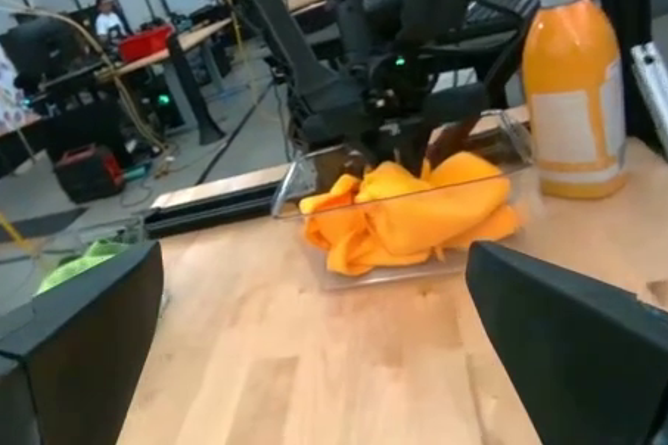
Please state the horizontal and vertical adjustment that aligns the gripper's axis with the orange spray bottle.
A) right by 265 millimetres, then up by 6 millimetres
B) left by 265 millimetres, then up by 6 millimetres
A) right by 265 millimetres, then up by 6 millimetres
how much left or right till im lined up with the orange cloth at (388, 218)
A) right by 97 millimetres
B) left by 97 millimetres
A) right by 97 millimetres
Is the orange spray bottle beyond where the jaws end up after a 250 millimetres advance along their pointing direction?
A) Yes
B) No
A) Yes
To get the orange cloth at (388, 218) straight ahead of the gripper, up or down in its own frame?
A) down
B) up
A) down
